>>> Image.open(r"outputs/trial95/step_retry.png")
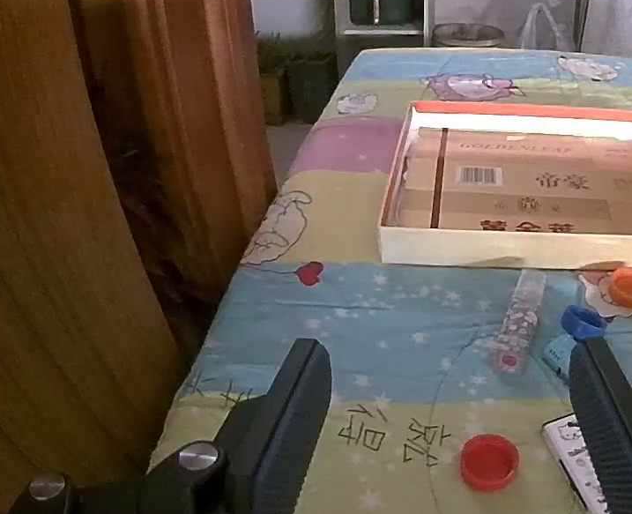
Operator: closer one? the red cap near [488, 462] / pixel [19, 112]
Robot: Pixel [19, 112].
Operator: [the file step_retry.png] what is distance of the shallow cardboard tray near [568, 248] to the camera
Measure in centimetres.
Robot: Around 35.3 cm.
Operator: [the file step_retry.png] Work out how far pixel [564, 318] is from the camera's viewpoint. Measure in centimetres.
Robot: Around 31.2 cm.
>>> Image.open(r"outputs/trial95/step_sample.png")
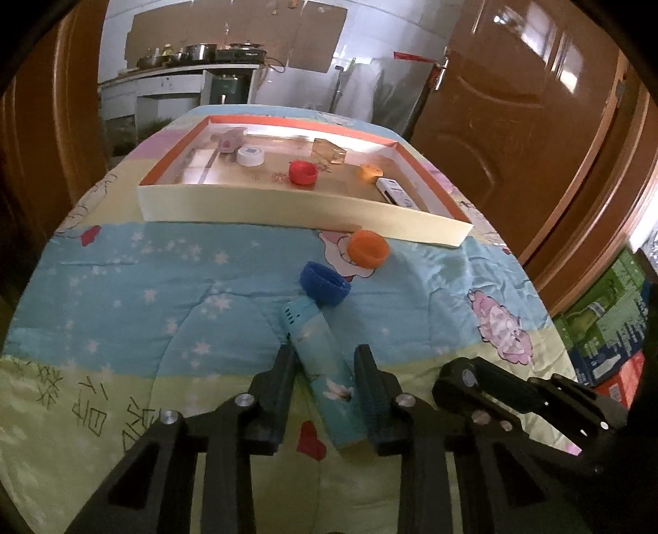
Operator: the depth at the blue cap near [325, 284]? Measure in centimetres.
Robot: Around 14.3 cm.
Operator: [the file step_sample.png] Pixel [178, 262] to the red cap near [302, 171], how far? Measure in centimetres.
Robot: Around 14.8 cm.
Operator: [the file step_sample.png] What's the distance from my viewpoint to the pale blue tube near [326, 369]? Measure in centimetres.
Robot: Around 11.6 cm.
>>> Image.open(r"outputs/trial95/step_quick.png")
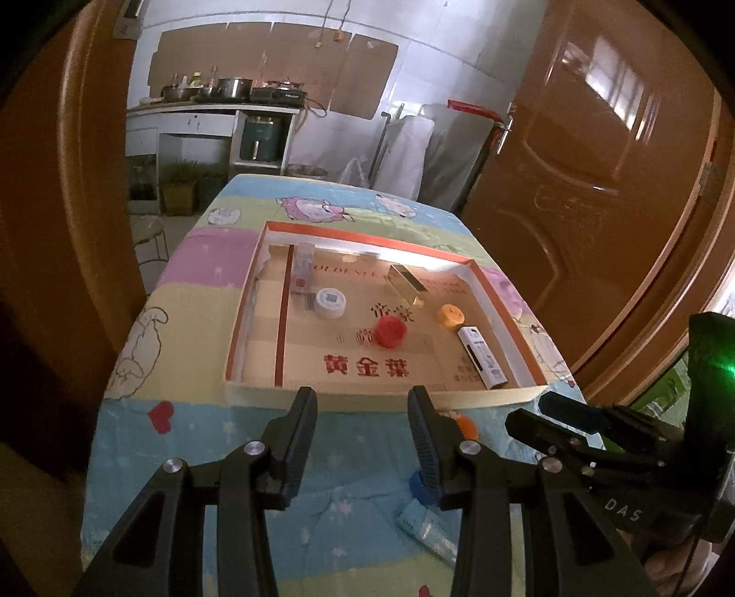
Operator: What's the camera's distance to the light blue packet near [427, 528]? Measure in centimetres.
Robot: Around 14.7 cm.
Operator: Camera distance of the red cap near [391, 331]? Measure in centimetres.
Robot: Around 26.1 cm.
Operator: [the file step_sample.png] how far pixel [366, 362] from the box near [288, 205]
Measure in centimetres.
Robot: Around 12.5 cm.
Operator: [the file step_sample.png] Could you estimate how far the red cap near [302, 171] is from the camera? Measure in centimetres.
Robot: Around 22.9 cm.
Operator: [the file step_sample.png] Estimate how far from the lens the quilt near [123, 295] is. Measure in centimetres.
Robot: Around 11.8 cm.
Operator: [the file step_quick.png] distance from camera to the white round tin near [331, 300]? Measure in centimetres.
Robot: Around 26.3 cm.
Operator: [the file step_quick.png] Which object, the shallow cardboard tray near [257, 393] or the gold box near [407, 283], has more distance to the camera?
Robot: The gold box.
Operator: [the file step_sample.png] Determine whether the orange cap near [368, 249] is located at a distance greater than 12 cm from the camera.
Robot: Yes.
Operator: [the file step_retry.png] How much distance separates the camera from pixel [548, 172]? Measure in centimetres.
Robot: Around 45.4 cm.
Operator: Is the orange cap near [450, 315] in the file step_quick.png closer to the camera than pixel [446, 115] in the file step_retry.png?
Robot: Yes.
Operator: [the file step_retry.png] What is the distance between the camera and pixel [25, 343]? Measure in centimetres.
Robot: Around 22.7 cm.
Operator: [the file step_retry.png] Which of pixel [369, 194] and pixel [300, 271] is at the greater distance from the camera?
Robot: Pixel [369, 194].
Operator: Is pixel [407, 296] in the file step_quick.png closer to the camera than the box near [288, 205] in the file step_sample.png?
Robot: No.
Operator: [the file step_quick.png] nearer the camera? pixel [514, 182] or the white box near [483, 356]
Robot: The white box near [483, 356].
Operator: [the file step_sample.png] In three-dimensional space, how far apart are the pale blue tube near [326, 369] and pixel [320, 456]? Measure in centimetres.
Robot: Around 4.3 cm.
